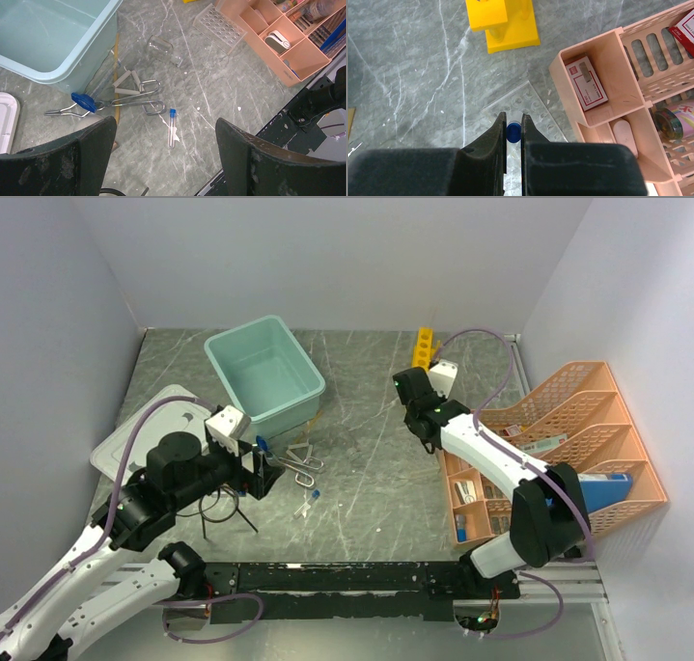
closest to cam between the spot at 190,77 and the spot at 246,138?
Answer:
The spot at 246,138
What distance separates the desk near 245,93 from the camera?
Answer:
About 45.3 cm
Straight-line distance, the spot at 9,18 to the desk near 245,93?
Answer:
About 58.3 cm
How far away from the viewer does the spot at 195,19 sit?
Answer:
About 47.3 cm
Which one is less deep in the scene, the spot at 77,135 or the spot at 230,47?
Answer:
The spot at 77,135
